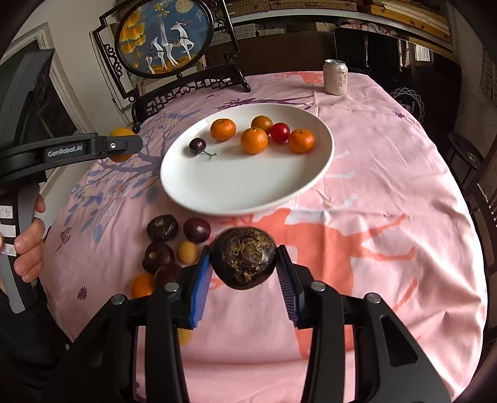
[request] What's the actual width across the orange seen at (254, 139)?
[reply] 0.039 m
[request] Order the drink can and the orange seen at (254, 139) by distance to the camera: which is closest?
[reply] The orange
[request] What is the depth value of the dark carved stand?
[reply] 0.507 m
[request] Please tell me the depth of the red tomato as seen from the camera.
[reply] 0.268 m
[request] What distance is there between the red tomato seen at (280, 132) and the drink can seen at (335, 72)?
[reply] 0.274 m
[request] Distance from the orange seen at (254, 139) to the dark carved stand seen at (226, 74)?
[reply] 0.410 m
